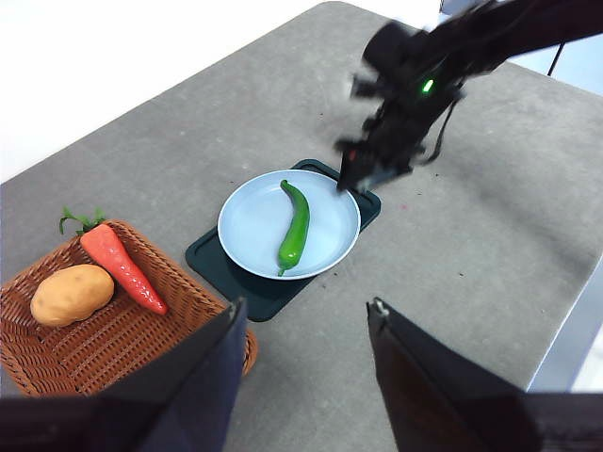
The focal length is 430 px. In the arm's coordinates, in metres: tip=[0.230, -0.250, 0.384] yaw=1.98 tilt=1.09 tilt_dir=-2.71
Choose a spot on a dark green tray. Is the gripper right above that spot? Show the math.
Dark green tray: at (267, 296)
Where the gripper would land: below the picture
Gap right in the picture ≈ -0.070 m
Gap up in the picture ≈ 0.233 m
Picture right, in the arm's axes = (cos(yaw), sin(yaw)) = (cos(1.98), sin(1.98)) = (-0.398, 0.917)
Picture up, in the arm's axes = (-sin(yaw), cos(yaw)) = (-0.917, -0.398)
Move = gap right × picture right + gap up × picture up = -0.070 × (-0.398, 0.917) + 0.233 × (-0.917, -0.398) = (-0.186, -0.157) m
Target = tip + move = (0.230, -0.250) + (-0.186, -0.157) = (0.044, -0.407) m
Length of the move = √((-0.186)² + (-0.157)²) = 0.243 m
Lined up (within 0.02 m)? 0.243 ≥ 0.02, so no
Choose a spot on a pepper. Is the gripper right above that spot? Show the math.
Pepper: at (292, 247)
Where the gripper would land: below the picture
Gap right in the picture ≈ -0.036 m
Gap up in the picture ≈ 0.294 m
Picture right, in the arm's axes = (cos(yaw), sin(yaw)) = (cos(1.98), sin(1.98)) = (-0.398, 0.917)
Picture up, in the arm's axes = (-sin(yaw), cos(yaw)) = (-0.917, -0.398)
Move = gap right × picture right + gap up × picture up = -0.036 × (-0.398, 0.917) + 0.294 × (-0.917, -0.398) = (-0.255, -0.150) m
Target = tip + move = (0.230, -0.250) + (-0.255, -0.150) = (-0.025, -0.400) m
Length of the move = √((-0.255)² + (-0.150)²) = 0.296 m
Lined up (within 0.02 m)? 0.296 ≥ 0.02, so no
